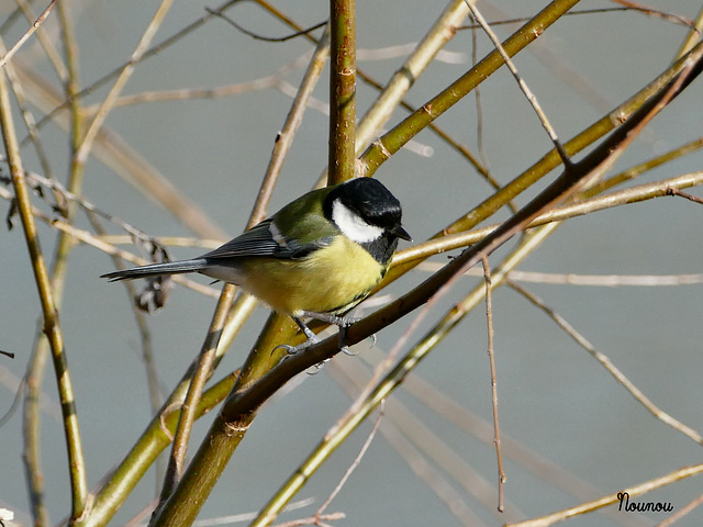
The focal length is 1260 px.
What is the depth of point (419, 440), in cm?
61.8
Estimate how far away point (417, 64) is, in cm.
52.8
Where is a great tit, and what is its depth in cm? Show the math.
Location: (308, 255)
Edge pixels: (101, 277), (404, 231)
Span in pixels = √((404 - 101)² + (277 - 231)²) = 306 px
Real span ≈ 13.6 cm
Depth = focal length × real span / span in pixels = 1260 × 13.6 / 306 = 56.0 cm
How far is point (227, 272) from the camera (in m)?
0.564
